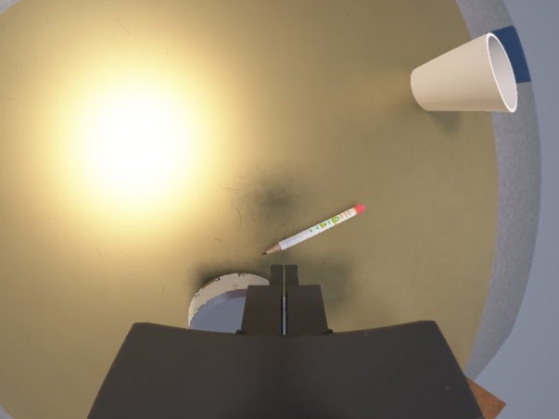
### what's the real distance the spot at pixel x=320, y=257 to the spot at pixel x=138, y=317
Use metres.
0.168 metres

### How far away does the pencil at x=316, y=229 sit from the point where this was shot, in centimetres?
19.5 centimetres

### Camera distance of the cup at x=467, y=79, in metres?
0.142 metres

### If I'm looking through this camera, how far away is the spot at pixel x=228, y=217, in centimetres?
17.8 centimetres

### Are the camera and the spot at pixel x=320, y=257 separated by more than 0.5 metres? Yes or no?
No

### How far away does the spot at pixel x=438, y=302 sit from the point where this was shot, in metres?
0.296 metres

